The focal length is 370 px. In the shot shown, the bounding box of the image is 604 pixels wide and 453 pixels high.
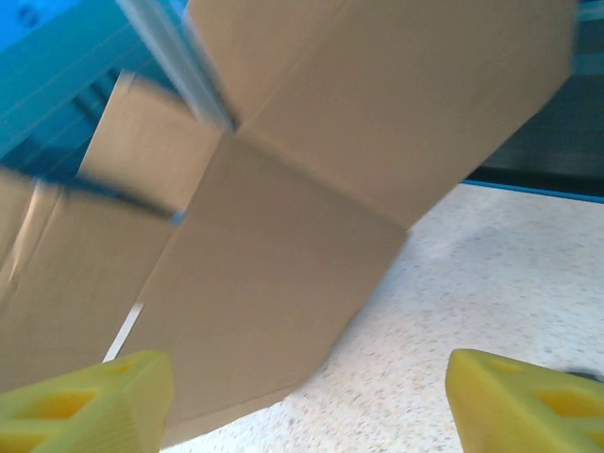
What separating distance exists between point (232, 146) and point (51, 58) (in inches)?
25.52

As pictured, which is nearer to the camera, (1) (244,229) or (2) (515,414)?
(2) (515,414)

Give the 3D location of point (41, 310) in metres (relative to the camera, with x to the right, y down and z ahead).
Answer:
(-0.114, 0.035, 0.159)

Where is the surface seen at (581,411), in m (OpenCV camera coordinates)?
(0.052, 0.034, 0.068)

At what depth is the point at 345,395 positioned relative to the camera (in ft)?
1.426

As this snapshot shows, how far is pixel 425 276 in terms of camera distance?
0.496 m

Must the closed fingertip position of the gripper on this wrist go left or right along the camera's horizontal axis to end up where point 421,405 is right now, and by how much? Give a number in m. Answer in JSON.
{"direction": "right", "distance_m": 0.126}

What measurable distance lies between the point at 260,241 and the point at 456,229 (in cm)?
38.4

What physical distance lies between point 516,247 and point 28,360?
50.3 cm

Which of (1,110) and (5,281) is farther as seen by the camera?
(1,110)

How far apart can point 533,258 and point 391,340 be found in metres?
0.204

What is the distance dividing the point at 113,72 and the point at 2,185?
26.69 inches

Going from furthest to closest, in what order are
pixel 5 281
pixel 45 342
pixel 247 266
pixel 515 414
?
pixel 247 266 > pixel 45 342 > pixel 5 281 > pixel 515 414

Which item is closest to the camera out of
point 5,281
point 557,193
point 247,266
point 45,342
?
point 5,281

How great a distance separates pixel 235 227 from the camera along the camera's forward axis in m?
0.207

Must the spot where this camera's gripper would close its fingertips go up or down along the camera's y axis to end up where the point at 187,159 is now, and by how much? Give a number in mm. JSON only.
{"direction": "up", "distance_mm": 67}

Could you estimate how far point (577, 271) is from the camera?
42.4 centimetres

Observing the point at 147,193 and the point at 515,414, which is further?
the point at 147,193

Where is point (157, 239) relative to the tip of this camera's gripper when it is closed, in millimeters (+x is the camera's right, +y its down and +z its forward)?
(-72, -30, 85)

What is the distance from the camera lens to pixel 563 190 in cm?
50.5

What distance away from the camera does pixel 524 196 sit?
1.690 feet

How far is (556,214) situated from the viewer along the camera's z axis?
479 mm

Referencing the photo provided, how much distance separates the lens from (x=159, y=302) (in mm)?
200

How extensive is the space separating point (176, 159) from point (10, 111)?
2.055ft

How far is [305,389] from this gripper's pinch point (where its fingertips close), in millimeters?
400

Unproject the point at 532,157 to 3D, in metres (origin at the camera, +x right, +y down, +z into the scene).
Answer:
(0.312, -0.100, 0.498)

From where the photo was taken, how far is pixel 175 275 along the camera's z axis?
0.643 feet
